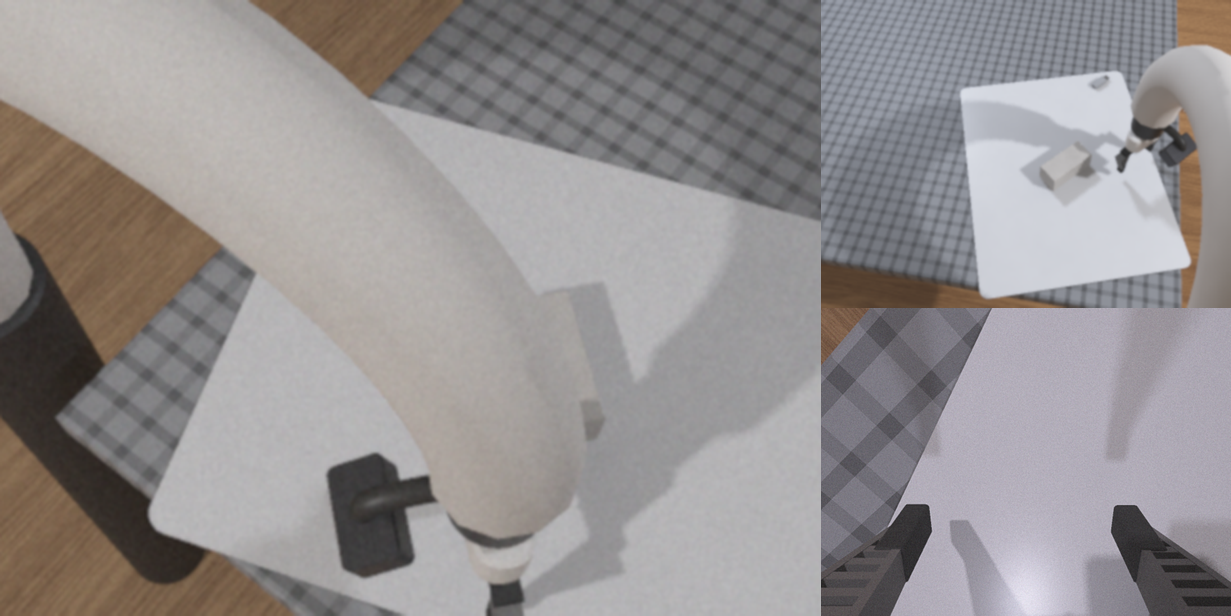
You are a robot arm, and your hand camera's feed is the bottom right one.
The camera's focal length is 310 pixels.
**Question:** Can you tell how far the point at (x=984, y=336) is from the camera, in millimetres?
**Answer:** 110 millimetres

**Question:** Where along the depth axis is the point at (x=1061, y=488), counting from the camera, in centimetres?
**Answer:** 13.1 centimetres

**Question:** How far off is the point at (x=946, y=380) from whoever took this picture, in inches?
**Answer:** 4.6 inches

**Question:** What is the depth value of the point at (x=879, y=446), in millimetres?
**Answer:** 127 millimetres

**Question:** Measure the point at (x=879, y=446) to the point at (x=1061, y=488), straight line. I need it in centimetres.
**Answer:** 7.7 centimetres

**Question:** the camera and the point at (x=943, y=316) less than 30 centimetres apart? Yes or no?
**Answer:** yes

